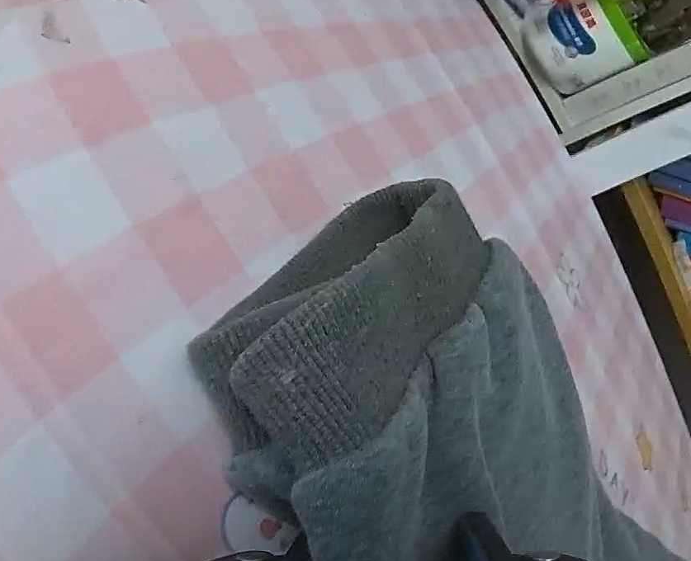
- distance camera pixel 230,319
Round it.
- 16 centimetres
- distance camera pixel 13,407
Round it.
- 11 centimetres
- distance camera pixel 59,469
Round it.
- 12 centimetres
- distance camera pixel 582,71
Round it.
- 52 centimetres
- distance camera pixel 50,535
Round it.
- 11 centimetres
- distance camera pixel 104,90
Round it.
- 16 centimetres
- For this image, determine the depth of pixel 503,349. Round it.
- 17 centimetres
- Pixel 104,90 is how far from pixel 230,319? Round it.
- 8 centimetres
